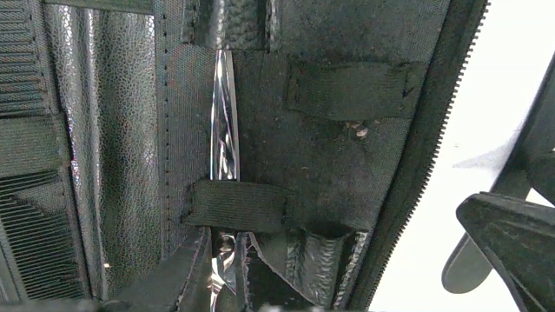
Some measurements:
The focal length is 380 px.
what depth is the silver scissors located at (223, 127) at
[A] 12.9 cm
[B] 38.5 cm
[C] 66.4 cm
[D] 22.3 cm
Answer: [A] 12.9 cm
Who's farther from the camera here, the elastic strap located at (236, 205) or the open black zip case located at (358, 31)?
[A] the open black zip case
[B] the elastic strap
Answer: [B] the elastic strap
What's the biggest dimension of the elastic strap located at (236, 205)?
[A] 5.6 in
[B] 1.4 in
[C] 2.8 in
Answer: [B] 1.4 in
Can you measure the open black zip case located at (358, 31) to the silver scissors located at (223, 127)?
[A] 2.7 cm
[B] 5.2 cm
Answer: [B] 5.2 cm
